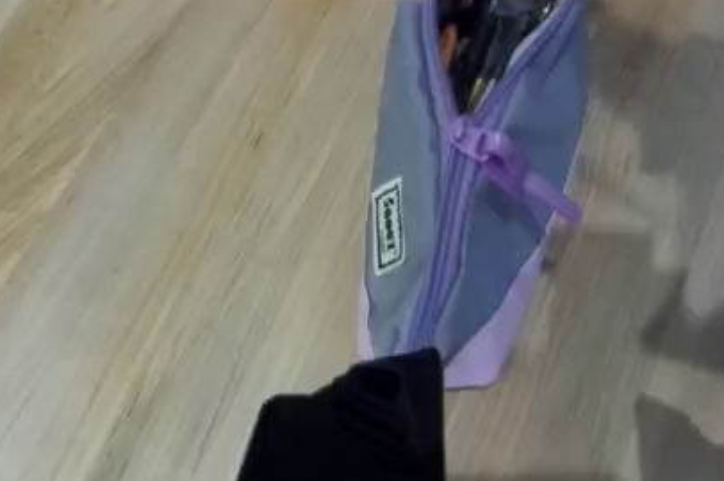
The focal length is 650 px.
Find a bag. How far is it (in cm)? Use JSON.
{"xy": [473, 171], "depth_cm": 24.0}
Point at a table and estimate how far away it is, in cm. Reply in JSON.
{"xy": [90, 262], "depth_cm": 33.7}
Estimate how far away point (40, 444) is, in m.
0.311
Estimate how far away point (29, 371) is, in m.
0.321
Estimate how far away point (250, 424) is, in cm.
31.2
